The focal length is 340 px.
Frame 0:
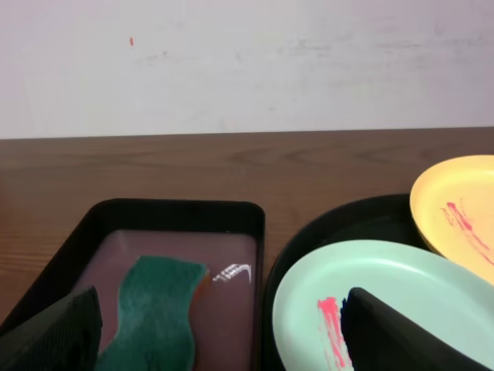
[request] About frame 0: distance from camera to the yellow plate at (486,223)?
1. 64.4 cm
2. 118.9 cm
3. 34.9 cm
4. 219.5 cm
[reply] 3
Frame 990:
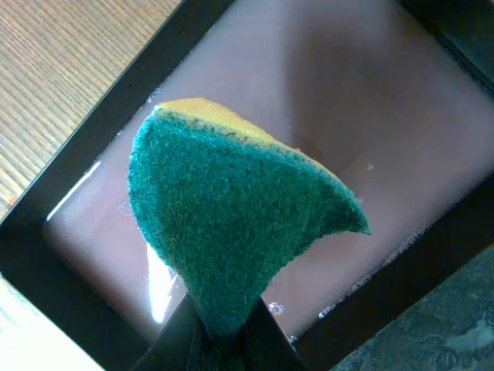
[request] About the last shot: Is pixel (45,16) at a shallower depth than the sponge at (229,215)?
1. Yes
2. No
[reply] 2
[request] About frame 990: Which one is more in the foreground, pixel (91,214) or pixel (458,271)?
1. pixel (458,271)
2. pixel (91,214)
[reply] 1
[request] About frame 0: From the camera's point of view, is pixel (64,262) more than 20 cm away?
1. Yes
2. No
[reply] 1
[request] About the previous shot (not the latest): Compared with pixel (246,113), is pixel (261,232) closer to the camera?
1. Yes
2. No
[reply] 1
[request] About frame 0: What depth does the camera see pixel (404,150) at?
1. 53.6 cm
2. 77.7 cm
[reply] 1
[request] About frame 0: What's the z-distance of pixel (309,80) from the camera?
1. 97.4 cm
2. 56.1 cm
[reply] 2
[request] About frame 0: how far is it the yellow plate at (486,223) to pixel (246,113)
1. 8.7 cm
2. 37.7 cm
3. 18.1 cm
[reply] 2
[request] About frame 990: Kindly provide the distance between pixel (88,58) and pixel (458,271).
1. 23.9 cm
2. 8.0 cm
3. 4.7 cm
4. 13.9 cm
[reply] 1
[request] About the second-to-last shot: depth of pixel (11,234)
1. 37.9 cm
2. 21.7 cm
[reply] 1
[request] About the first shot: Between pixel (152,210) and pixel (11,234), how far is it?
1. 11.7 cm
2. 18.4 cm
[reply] 2
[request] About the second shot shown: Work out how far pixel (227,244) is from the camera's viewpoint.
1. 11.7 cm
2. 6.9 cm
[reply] 2
